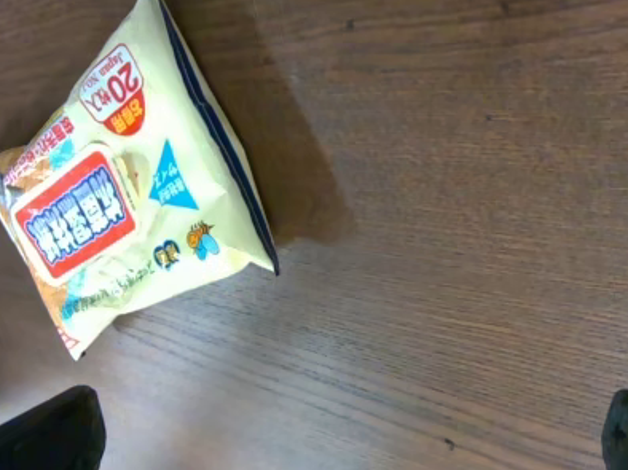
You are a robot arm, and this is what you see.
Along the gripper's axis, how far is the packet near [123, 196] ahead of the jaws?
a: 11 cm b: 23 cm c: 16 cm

c: 16 cm

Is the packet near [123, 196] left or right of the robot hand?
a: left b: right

a: left

